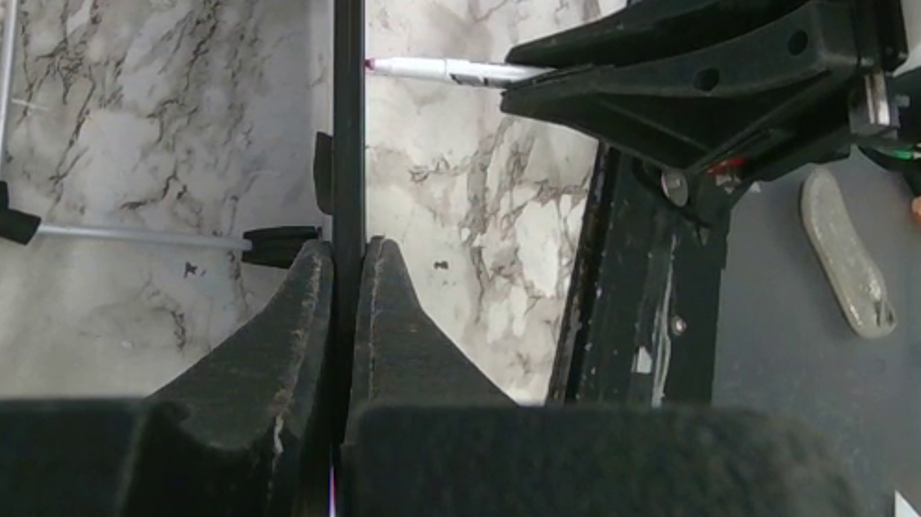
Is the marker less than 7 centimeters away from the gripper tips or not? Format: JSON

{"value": false}

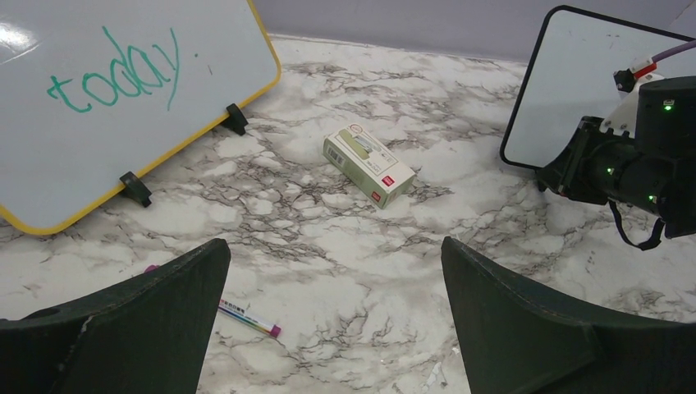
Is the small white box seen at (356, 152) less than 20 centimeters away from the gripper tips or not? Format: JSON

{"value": false}

